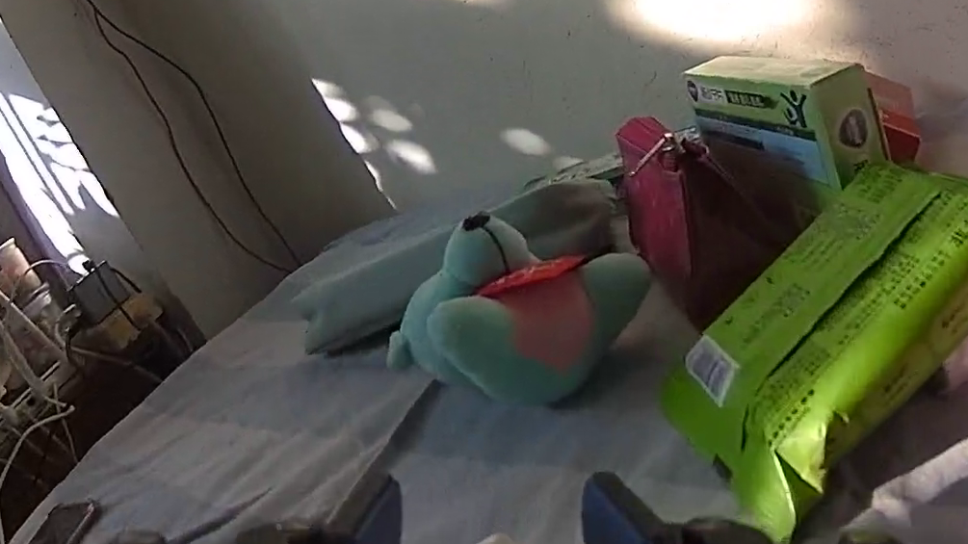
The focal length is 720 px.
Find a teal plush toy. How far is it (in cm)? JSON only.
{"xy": [512, 326], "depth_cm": 26.1}
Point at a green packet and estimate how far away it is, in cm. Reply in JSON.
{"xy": [908, 257], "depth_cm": 18.2}
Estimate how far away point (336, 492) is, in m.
0.317
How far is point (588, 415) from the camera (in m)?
0.275
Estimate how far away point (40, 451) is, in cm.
67.8
